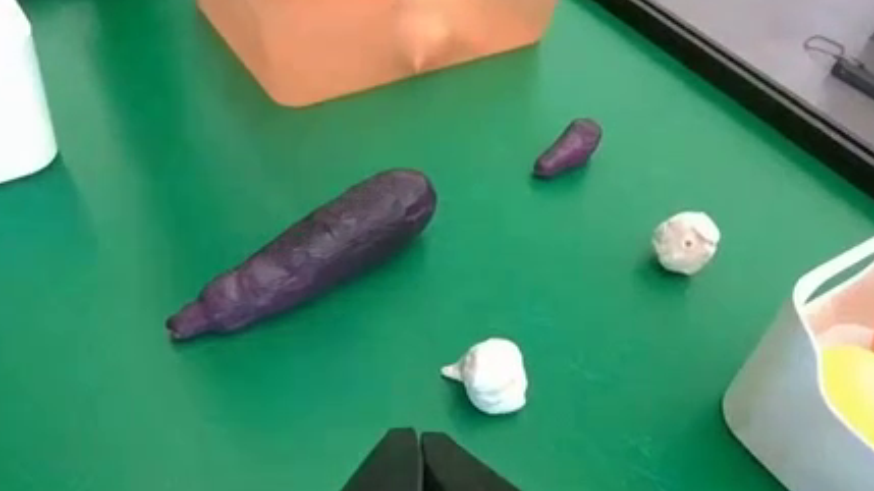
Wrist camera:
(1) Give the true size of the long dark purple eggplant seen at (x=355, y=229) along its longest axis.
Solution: 15.7 centimetres
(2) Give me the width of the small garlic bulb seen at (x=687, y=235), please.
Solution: 3.5 centimetres
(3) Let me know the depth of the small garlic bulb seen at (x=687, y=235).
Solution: 36.4 centimetres
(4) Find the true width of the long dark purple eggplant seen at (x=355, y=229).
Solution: 3.5 centimetres
